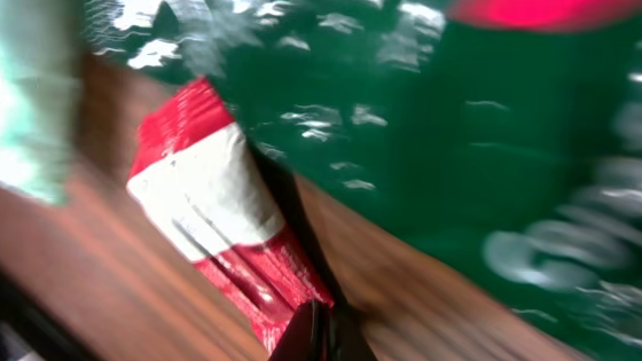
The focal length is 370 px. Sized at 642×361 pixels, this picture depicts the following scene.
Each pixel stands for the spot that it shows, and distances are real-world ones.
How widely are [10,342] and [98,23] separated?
0.21 meters

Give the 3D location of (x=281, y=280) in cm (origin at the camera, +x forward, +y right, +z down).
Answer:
(8.8, -0.9, 2.4)

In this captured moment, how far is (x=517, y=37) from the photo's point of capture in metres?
0.05

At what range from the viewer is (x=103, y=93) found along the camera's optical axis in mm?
101

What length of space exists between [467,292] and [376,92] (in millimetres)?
45

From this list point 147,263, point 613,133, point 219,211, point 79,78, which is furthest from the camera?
point 147,263

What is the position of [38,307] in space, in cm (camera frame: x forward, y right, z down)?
(21.6, -16.5, 7.4)

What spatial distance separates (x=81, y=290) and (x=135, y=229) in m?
0.08

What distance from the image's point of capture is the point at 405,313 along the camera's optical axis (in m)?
0.09

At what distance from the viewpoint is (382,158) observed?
0.220 ft

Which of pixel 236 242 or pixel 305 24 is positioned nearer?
pixel 305 24

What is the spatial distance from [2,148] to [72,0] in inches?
1.73

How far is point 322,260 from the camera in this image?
0.09 m

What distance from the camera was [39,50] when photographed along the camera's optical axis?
79mm

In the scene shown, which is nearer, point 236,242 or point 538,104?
point 538,104

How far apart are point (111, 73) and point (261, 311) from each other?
0.07m

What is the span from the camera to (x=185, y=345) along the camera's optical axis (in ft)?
0.49

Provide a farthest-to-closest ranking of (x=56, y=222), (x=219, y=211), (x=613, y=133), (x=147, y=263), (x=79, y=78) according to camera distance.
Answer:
(x=56, y=222) > (x=147, y=263) > (x=79, y=78) > (x=219, y=211) > (x=613, y=133)

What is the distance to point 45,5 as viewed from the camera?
0.07 m

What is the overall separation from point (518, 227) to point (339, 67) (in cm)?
4.0

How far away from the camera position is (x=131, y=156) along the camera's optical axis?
108 millimetres

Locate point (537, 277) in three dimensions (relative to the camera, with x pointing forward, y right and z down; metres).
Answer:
(0.065, 0.038, 0.017)

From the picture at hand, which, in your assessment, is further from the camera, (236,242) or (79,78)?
(79,78)
